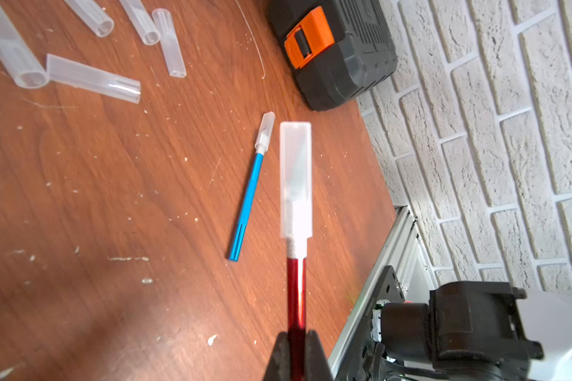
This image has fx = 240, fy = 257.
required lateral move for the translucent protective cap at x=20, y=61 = left
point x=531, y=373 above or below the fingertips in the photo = below
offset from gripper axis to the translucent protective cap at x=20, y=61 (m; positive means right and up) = -0.137, 0.095
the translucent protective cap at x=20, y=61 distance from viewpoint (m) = 0.117
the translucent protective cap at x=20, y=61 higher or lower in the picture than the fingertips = higher
